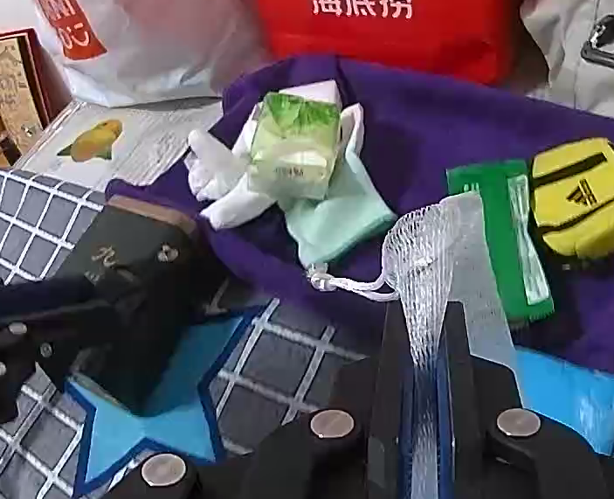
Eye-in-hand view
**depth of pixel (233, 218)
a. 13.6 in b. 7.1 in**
a

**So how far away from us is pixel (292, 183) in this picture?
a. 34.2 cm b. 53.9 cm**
a

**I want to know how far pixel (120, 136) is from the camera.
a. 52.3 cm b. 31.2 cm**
a

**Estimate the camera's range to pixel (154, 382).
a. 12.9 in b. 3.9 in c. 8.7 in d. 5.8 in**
a

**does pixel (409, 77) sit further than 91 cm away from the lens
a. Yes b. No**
b

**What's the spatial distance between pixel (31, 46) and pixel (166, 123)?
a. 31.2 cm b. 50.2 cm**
b

